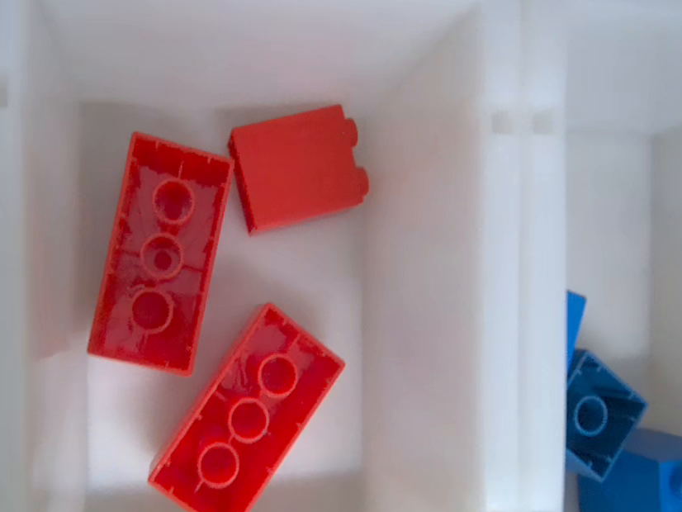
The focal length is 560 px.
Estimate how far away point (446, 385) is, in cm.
14.2
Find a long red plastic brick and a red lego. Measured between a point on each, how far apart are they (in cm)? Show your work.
Long red plastic brick: at (300, 179), depth ≈ 18.1 cm
Red lego: at (256, 406), depth ≈ 17.6 cm
Offset across the image ≈ 7.0 cm
Depth offset = 18.1 - 17.6 = 0.5 cm
Total distance = √(offset across the image² + depth offset²) = √(7.0² + 0.5²) = 7.0 cm
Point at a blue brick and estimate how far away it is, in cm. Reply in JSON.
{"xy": [669, 500], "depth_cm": 18.0}
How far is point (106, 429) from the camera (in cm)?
18.8
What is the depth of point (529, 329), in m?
0.127
